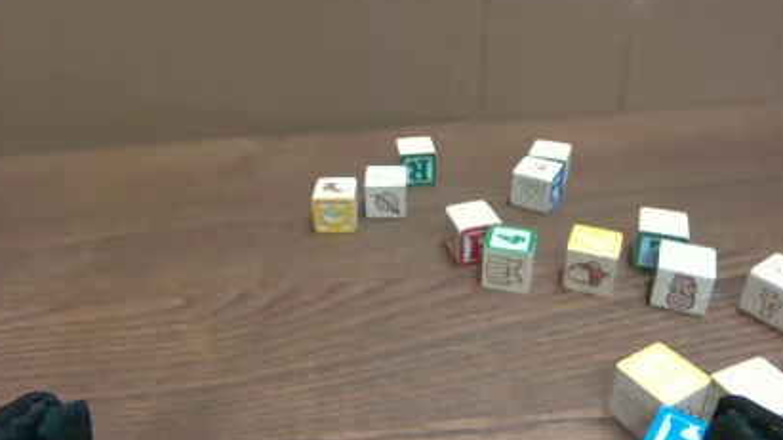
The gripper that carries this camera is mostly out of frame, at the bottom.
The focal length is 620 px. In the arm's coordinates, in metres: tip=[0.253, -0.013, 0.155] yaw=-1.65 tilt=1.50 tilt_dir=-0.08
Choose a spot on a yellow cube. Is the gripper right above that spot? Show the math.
Yellow cube: at (595, 244)
Going straight down, the gripper lands: below the picture
Error right in the picture ≈ 0.131 m
Error up in the picture ≈ 0.251 m
Picture right, in the arm's axes = (cos(yaw), sin(yaw)) = (cos(-1.65), sin(-1.65)) = (-0.079, -0.997)
Picture up, in the arm's axes = (-sin(yaw), cos(yaw)) = (0.997, -0.079)
Move = error right * picture right + error up * picture up = 0.131 * (-0.079, -0.997) + 0.251 * (0.997, -0.079) = (0.240, -0.150) m
Goal = tip + move = (0.253, -0.013) + (0.240, -0.150) = (0.493, -0.163) m
Length of the move = sqrt(0.240^2 + (-0.150)^2) = 0.283 m
Lined up (within 0.02 m)? 0.283 >= 0.02, so no
